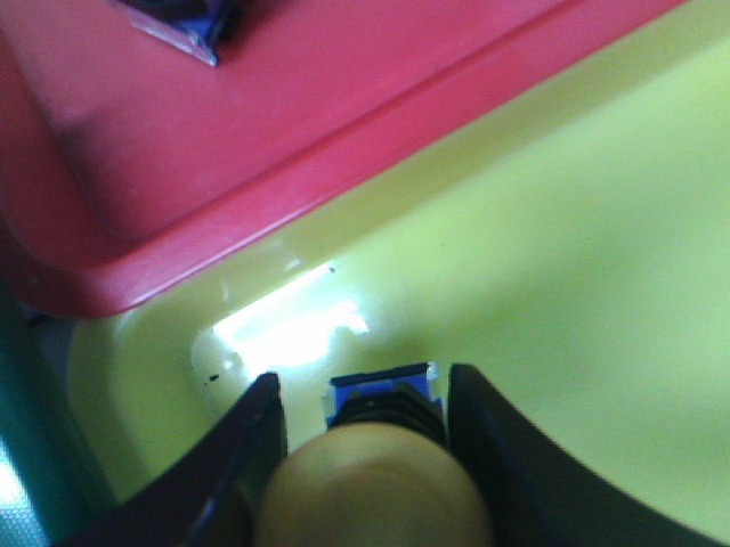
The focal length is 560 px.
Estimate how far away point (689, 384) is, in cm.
17.2
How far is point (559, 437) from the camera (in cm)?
17.5
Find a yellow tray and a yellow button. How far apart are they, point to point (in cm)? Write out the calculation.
Yellow tray: at (570, 286), depth ~ 17.7 cm
Yellow button: at (371, 491), depth ~ 8.1 cm
Difference in the image plane ~ 6.9 cm
Depth difference = 17.7 - 8.1 = 9.6 cm
Straight-line distance = sqrt(difference in the image plane**2 + depth difference**2) = sqrt(6.9**2 + 9.6**2) = 11.8 cm
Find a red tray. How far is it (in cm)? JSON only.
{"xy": [229, 149], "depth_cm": 18.6}
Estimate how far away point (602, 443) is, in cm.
17.3
